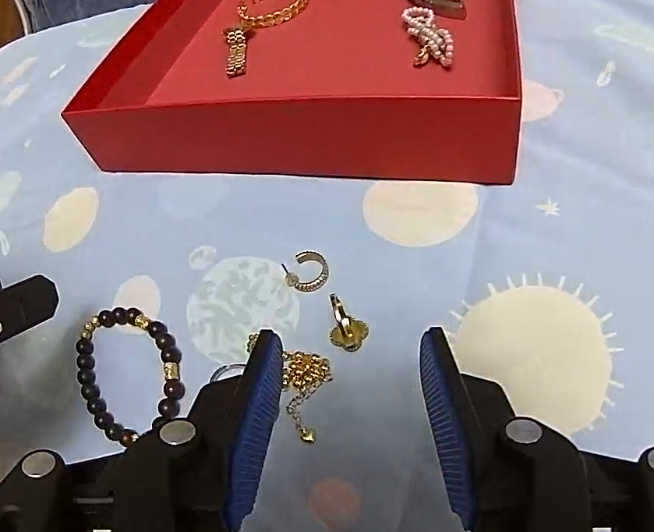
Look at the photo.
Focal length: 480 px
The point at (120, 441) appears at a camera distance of 17.8cm.
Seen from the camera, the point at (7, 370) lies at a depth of 21.1cm.
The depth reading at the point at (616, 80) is 21.6cm.
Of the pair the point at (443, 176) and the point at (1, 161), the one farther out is the point at (1, 161).
